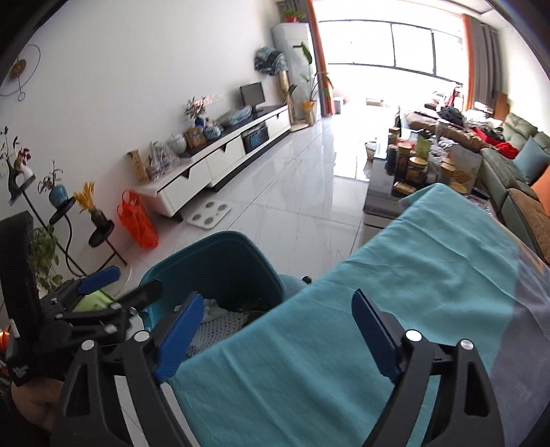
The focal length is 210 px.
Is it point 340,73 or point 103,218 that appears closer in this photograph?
point 103,218

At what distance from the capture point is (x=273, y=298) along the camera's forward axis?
0.283 metres

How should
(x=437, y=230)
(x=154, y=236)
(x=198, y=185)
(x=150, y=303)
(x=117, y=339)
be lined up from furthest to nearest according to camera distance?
(x=198, y=185)
(x=154, y=236)
(x=437, y=230)
(x=150, y=303)
(x=117, y=339)

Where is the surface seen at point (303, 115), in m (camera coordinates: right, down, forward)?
(0.419, -1.898, 2.840)

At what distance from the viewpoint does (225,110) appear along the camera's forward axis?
6.661ft

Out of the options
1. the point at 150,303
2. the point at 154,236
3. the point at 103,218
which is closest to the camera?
the point at 150,303

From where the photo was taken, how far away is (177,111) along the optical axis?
1520mm

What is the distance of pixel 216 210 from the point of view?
159.4 centimetres

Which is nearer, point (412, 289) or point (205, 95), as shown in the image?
point (412, 289)

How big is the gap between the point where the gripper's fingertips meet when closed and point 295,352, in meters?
0.054

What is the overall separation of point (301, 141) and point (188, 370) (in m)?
2.646

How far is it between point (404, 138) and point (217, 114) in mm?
1851

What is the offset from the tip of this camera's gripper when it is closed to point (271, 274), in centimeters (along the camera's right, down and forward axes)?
(-0.8, 1.1, 14.1)

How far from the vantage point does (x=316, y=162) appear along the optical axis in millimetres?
1943

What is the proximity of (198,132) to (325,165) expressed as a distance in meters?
1.205

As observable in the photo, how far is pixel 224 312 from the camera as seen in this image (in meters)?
0.337

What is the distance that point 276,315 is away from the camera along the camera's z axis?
6.67 inches

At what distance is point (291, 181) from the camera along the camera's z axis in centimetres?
174.4

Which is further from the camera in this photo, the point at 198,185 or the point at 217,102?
the point at 217,102

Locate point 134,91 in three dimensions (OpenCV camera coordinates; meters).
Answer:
(-1.133, -1.171, 1.080)

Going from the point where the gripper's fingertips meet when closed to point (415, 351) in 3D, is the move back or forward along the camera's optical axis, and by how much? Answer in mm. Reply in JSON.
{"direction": "back", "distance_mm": 72}

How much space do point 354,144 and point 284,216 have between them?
4.915 ft

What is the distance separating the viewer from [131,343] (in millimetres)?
61

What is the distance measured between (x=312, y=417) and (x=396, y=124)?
1.583m

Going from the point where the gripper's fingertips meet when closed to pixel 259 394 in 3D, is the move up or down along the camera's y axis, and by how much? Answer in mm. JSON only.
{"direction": "down", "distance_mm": 78}

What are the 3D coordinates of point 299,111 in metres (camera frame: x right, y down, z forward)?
(0.353, -1.939, 2.805)

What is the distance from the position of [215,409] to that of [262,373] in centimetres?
4.8
